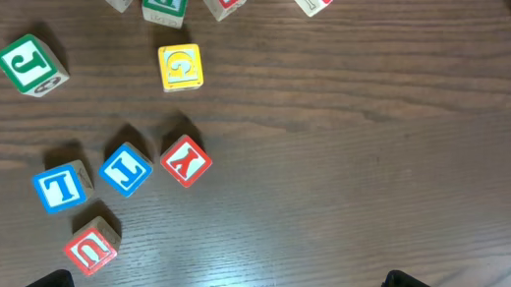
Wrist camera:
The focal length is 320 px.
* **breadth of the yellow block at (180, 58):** 0.030 m.
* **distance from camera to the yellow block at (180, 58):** 0.235 m.
